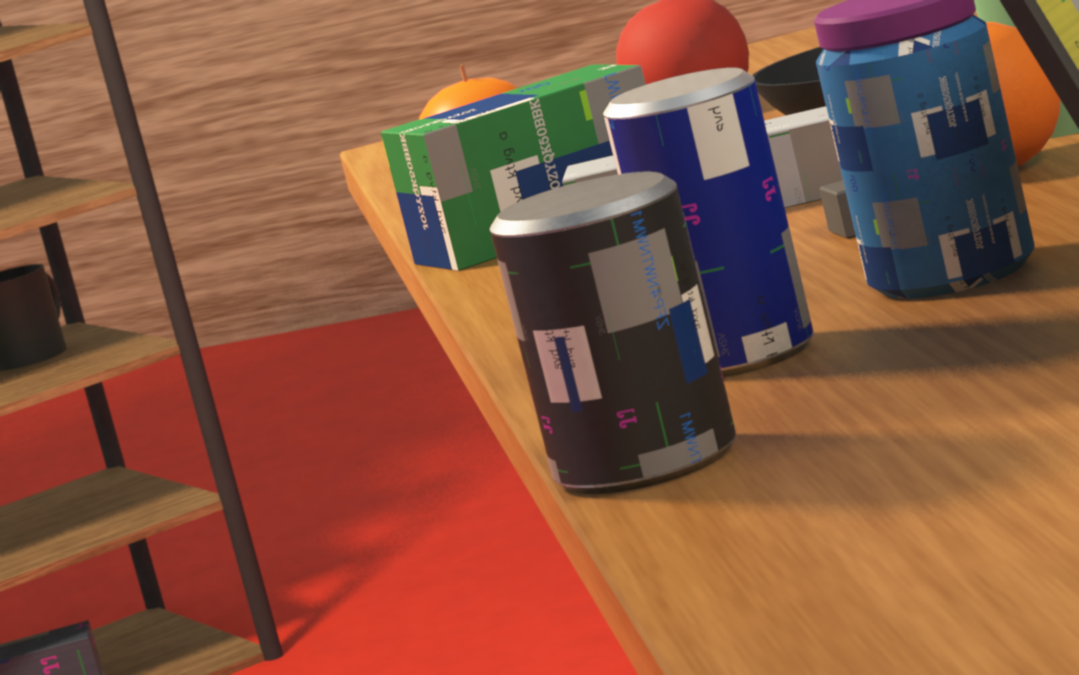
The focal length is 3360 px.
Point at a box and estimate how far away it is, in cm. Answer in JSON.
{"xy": [496, 158], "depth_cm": 182.0}
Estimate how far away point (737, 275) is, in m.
1.41
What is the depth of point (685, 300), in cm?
128.1
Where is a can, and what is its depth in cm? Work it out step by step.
Pixel: (614, 332)
Opposite edges: (577, 183), (652, 485)
Size in the image = √((652 − 577)² + (485 − 183)²) = 311 px
Actual size ≈ 12.3 cm
Depth = focal length × actual size / size in the image = 3360 × 12.3 / 311 = 132.9 cm
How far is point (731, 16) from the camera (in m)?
2.11
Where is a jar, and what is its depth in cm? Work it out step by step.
Pixel: (922, 145)
Opposite edges: (839, 160), (1008, 123)
Size in the image = √((1008 − 839)² + (160 − 123)²) = 173 px
Actual size ≈ 7.6 cm
Depth = focal length × actual size / size in the image = 3360 × 7.6 / 173 = 147.6 cm
